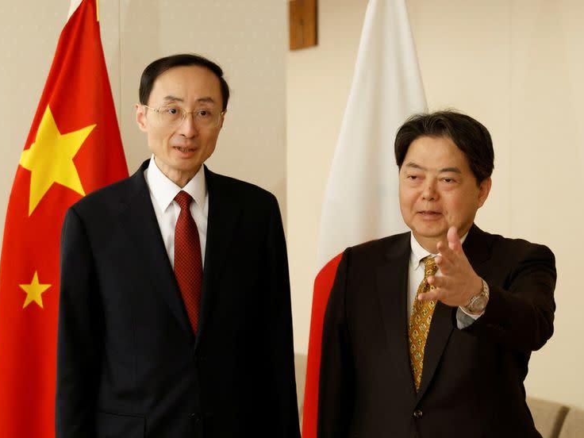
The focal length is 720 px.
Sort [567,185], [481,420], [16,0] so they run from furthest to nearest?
[567,185], [16,0], [481,420]

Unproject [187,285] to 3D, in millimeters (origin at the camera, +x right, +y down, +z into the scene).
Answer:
(-269, 171, 1842)

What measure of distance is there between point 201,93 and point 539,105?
83.0 inches

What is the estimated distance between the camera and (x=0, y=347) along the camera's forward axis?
2.52 meters

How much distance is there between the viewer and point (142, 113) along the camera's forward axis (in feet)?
6.45

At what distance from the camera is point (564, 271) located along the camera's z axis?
3.39 metres

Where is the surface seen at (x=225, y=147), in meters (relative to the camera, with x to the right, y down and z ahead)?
(-0.29, -0.31, 3.09)

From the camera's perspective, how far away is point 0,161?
9.17 ft

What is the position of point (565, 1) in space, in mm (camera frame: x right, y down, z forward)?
(1267, -1006, 3332)

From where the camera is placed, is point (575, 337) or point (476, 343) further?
point (575, 337)

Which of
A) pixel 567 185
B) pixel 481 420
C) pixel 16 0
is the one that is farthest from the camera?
pixel 567 185

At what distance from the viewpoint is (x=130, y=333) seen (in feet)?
5.90

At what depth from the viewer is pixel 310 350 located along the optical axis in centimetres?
248

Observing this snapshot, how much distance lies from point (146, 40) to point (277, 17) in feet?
1.92

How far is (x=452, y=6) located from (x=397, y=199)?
1669 mm

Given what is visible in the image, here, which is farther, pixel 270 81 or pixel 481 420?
pixel 270 81

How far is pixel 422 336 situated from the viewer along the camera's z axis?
6.02 ft

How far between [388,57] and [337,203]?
59cm

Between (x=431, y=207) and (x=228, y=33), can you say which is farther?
(x=228, y=33)

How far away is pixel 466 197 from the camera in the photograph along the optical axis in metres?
1.87

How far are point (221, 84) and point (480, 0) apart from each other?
7.19 ft

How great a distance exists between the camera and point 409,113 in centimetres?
266

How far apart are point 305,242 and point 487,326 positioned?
10.5ft
